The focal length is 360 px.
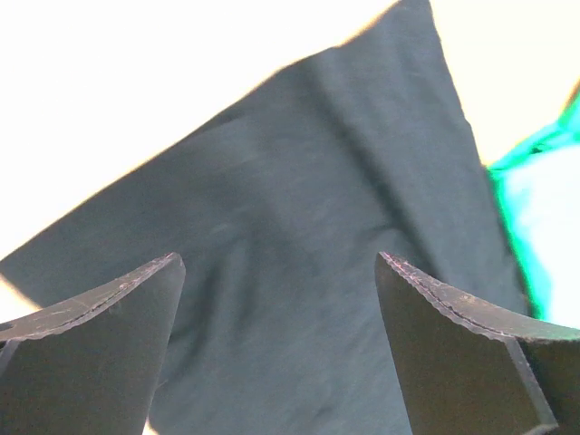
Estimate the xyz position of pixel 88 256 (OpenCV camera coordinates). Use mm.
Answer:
(-111, 18, 190)

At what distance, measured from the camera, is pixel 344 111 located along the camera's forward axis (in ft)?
0.766

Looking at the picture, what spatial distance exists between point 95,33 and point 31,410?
17.4cm

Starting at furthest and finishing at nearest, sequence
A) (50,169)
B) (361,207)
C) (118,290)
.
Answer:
(361,207), (50,169), (118,290)

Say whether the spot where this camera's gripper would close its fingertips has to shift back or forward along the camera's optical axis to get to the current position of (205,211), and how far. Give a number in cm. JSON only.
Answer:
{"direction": "forward", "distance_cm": 6.0}

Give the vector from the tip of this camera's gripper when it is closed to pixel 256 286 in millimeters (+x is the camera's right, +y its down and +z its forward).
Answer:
(-17, 26, 81)

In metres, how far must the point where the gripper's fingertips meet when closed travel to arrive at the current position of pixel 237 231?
0.076

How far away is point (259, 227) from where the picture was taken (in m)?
0.224

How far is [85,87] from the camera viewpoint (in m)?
0.175

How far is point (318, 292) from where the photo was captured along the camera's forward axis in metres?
0.251

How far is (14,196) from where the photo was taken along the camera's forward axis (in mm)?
173

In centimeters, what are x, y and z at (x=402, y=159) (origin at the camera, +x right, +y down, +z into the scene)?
(8.1, -4.6, 25.9)

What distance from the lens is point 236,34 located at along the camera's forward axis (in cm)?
19.8

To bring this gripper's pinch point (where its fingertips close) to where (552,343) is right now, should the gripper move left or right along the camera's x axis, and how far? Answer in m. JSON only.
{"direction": "right", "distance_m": 0.044}

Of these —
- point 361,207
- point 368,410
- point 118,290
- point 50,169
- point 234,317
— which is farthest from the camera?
point 368,410

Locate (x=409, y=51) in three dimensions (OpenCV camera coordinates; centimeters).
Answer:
(8.1, -11.9, 24.4)

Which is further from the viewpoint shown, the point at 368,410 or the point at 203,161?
the point at 368,410

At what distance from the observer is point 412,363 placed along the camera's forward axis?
0.359ft

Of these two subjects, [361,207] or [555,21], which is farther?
[555,21]

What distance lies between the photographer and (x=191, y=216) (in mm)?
207

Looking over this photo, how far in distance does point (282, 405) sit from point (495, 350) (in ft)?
0.746

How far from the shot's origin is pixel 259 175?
0.718ft

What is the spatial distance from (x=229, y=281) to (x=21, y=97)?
5.63 inches

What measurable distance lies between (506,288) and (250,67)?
0.992 ft

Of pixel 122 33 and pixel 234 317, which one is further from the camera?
pixel 234 317

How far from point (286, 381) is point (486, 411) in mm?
205
